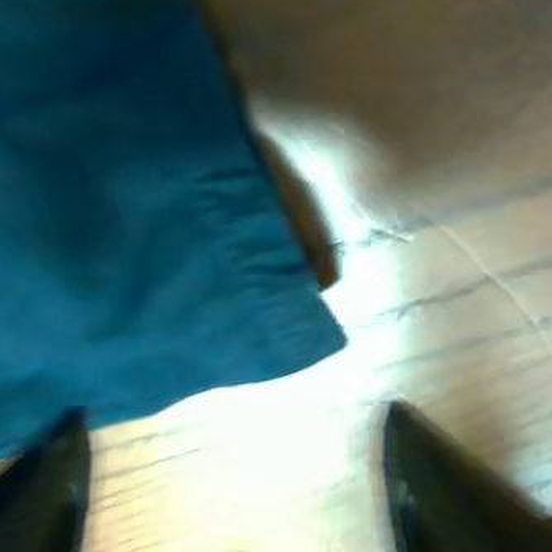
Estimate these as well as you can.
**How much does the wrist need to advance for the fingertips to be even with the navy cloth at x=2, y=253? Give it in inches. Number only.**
1.9

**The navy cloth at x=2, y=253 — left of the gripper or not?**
Yes

